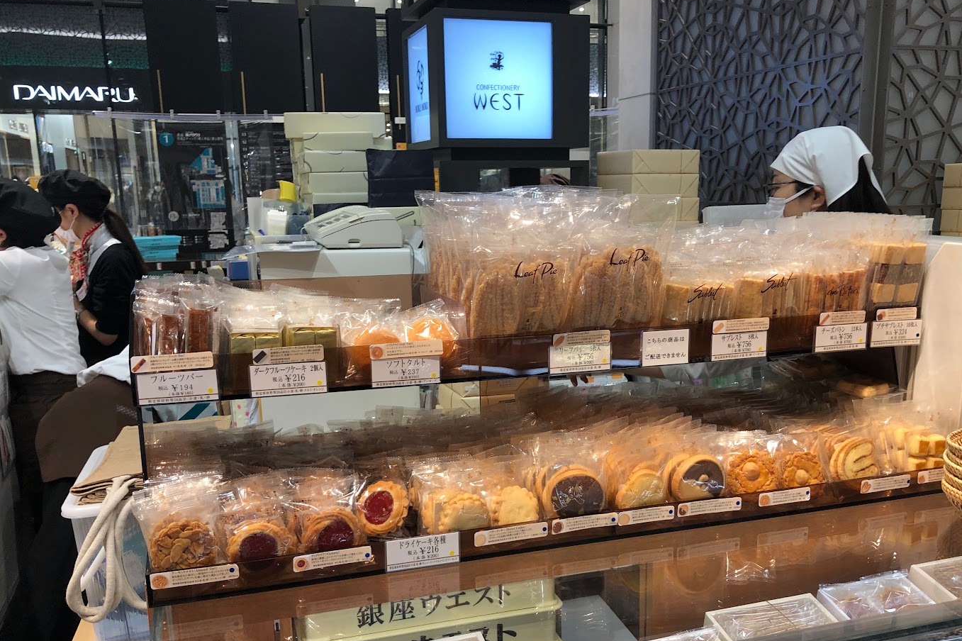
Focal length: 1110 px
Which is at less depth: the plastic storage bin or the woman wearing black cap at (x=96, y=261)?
plastic storage bin
